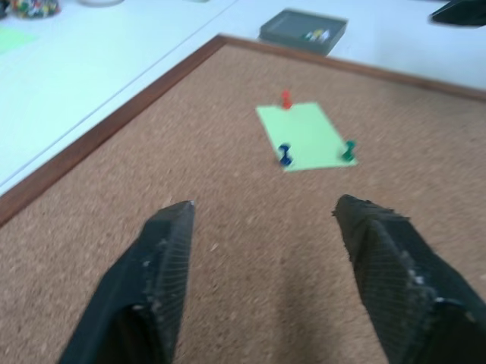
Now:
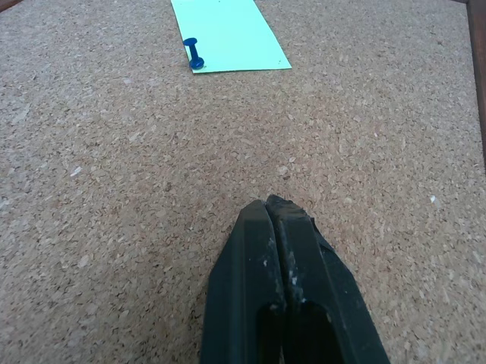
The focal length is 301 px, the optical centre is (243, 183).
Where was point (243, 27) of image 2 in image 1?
[314, 128]
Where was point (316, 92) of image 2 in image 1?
[378, 184]
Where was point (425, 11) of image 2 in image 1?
[457, 111]
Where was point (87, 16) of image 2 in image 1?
[196, 119]
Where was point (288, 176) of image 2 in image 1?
hidden
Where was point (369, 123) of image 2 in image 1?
[424, 211]
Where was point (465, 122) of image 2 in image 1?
out of view
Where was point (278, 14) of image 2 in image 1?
[339, 115]
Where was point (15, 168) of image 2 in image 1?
hidden
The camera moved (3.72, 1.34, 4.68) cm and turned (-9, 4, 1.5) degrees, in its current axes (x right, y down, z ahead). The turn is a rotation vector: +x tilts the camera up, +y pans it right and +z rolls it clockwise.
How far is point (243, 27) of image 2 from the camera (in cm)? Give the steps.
Match in image 1: (314, 128)
Lens distortion: small
Without the rotation = (314, 128) rotated by (9, -4, -1.5) degrees = (293, 77)
Disparity in x = 293 - 243 = 50 px
Pixels from centre = 293 - 243 = 50 px
Depth = (focal length · move right - pixels from centre · move ahead) / disparity = (301 · 3.72 - 50 · 4.68) / 50 = (1119.72 - 234) / 50 = 885.72 / 50 = 17.7 cm
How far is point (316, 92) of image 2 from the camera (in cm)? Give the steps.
Match in image 1: (378, 184)
Lens distortion: small
Without the rotation = (378, 184) rotated by (9, -4, -1.5) degrees = (354, 134)
Disparity in y = 134 - 92 = 42 px
Pixels from centre = 134 - 183 = -49 px
Depth = (focal length · move down - pixels from centre · move ahead) / disparity = (301 · 1.34 - (-49) · 4.68) / 42 = (403.34 - (-229.32)) / 42 = 632.66 / 42 = 15.1 cm
